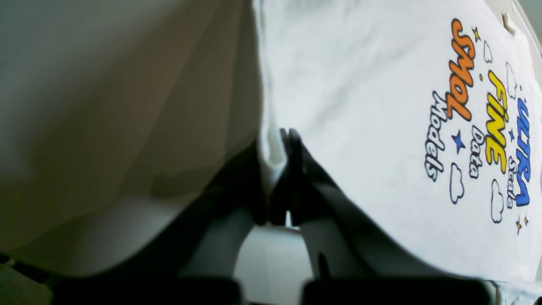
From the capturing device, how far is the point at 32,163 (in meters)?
0.110

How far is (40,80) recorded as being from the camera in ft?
0.373

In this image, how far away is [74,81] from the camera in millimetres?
120

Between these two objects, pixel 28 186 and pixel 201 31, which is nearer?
pixel 28 186

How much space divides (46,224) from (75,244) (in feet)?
0.053

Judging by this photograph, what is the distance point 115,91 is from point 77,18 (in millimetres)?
43

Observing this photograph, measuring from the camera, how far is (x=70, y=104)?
0.119 meters

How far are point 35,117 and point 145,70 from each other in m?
0.057

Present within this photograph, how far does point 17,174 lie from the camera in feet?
0.352

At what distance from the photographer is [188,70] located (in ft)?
0.480

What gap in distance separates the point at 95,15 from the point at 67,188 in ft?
0.314

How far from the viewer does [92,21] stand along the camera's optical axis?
0.126 meters

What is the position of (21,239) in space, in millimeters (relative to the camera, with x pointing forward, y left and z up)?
(106, 120, -40)

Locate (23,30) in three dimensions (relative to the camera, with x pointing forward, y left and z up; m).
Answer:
(0.112, 0.127, 0.062)

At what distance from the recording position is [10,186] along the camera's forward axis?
10.6 cm

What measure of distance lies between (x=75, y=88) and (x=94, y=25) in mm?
38

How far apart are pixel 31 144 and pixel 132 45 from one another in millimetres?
72

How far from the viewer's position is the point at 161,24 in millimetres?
141

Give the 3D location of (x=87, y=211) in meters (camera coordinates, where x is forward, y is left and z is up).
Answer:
(0.118, 0.098, -0.029)
